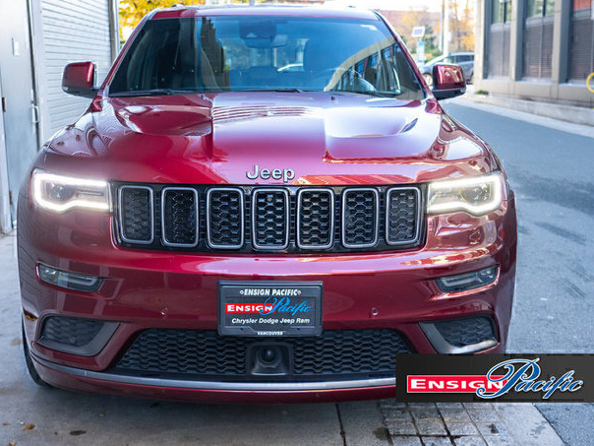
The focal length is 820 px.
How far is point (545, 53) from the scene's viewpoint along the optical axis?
26.9 metres

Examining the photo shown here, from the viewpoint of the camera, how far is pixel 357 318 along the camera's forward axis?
299 centimetres

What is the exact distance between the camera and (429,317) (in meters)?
3.07

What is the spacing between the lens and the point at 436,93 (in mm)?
4878

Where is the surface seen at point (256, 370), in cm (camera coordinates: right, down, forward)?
(-15, 55, 307)

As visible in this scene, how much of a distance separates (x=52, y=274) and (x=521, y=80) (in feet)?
91.4

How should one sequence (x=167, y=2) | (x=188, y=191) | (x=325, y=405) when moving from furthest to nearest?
(x=167, y=2) → (x=325, y=405) → (x=188, y=191)

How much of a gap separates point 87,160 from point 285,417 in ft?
4.64

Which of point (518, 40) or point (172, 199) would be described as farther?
point (518, 40)

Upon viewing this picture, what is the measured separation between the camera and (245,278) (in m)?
2.93

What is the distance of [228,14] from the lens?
475 centimetres

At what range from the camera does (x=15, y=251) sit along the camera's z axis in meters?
6.90

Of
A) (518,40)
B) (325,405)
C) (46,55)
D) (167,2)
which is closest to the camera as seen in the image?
(325,405)

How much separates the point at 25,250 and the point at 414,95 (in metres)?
2.19

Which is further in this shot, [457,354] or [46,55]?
[46,55]

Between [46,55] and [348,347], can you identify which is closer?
[348,347]

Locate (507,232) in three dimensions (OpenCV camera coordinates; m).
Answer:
(0.84, 0.04, 3.30)

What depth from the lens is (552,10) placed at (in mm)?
26256

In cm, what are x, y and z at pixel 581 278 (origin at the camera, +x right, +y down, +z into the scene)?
(206, 40, 600)

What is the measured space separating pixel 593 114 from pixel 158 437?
1846 centimetres

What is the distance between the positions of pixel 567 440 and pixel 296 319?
1339 mm

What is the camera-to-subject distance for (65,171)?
124 inches

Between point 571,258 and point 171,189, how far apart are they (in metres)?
4.49
